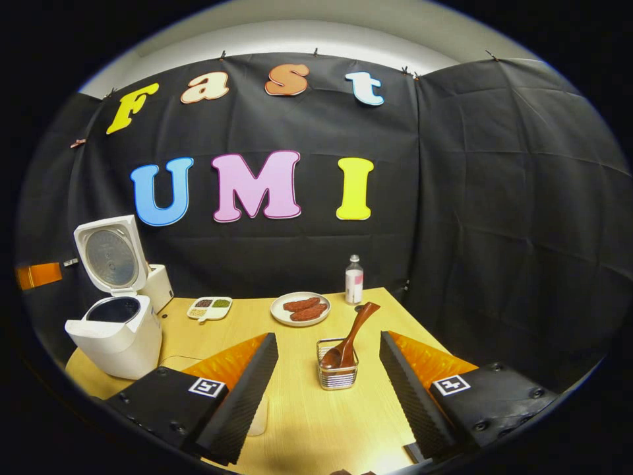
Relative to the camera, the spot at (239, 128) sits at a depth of 72.9 centimetres.
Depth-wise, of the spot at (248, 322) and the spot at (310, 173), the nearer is the spot at (248, 322).
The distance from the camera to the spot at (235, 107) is 70.2 centimetres.
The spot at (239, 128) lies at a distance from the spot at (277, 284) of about 78.1 centimetres.
